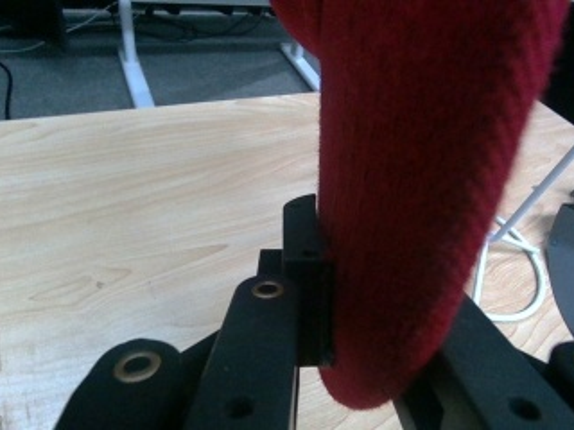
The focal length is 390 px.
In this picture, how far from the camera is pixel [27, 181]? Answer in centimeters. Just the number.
30.9

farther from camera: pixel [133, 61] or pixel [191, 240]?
pixel [133, 61]

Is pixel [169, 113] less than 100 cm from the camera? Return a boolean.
True

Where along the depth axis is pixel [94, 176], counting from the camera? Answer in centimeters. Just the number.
32.7

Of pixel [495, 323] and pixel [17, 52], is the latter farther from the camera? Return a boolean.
True

